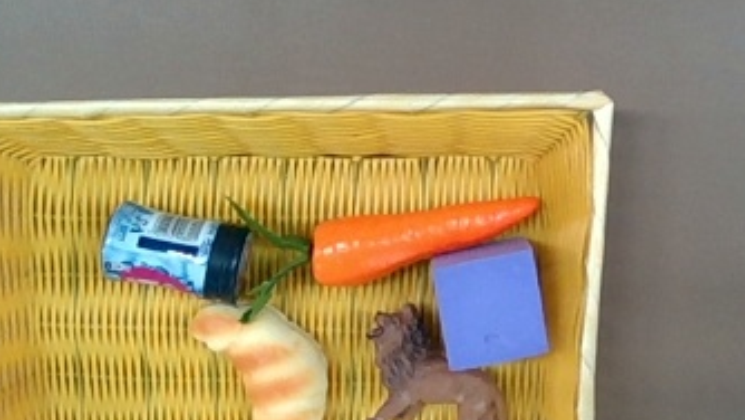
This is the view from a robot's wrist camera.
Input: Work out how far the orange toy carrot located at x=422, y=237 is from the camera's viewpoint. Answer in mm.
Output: approximately 522 mm
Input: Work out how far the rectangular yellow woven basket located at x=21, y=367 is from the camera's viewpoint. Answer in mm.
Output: approximately 554 mm
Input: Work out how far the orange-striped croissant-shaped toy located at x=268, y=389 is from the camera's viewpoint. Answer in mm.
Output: approximately 526 mm
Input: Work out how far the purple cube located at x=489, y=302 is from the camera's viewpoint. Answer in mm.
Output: approximately 496 mm
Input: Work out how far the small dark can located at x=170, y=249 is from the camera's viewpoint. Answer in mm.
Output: approximately 502 mm
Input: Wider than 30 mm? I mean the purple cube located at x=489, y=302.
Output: yes
